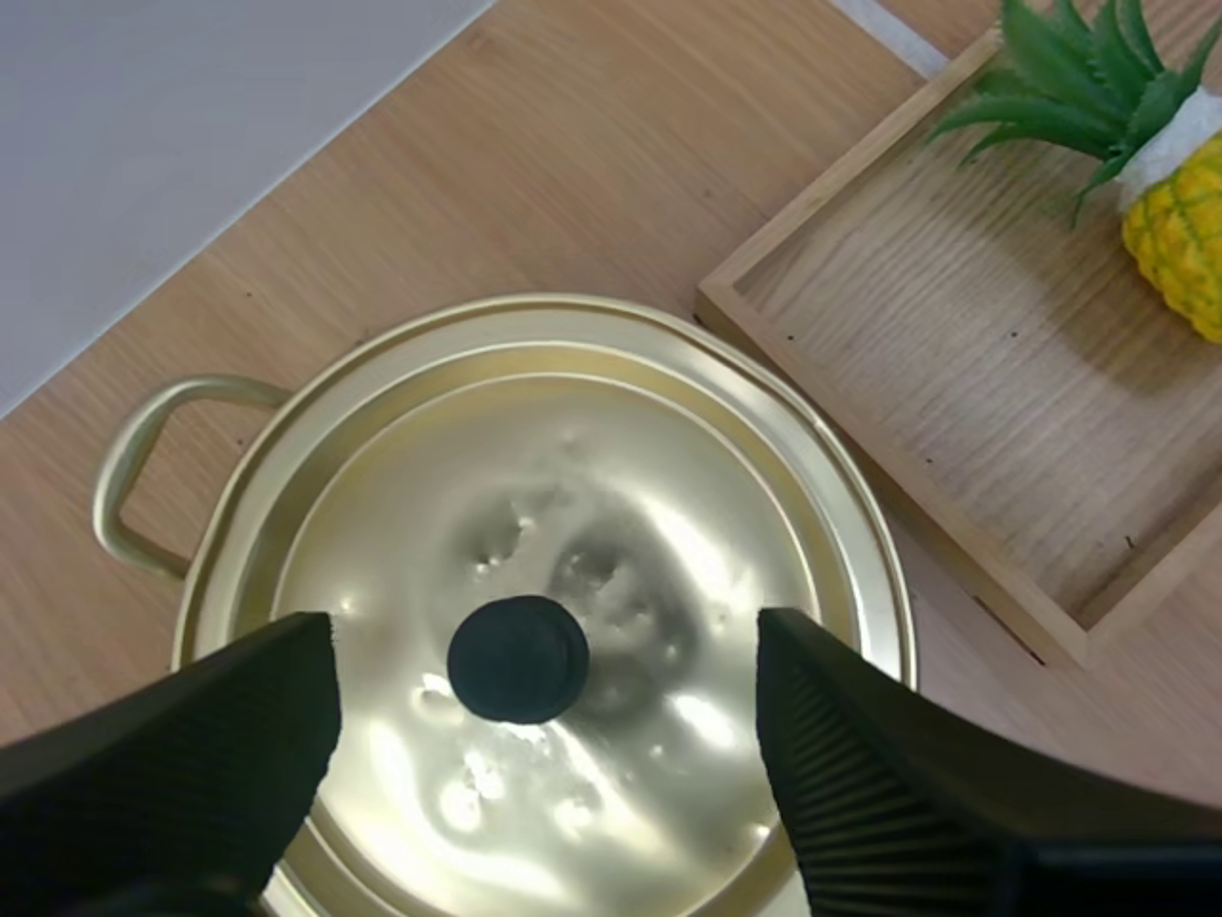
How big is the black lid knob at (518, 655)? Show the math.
Real size ≈ 2.4 cm
Edges: (518, 597), (518, 723)
Size in the image = 723 - 597 = 126 px
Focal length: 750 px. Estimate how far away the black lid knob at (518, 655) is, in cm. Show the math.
Depth = focal length × real size / size in the image = 750 × 2.4 / 126 = 14.3 cm
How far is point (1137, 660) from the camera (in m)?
0.23
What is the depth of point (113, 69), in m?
0.29
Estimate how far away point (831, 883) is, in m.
0.09
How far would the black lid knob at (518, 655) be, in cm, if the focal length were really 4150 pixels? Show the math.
Depth = focal length × real size / size in the image = 4150 × 2.4 / 126 = 79.0 cm
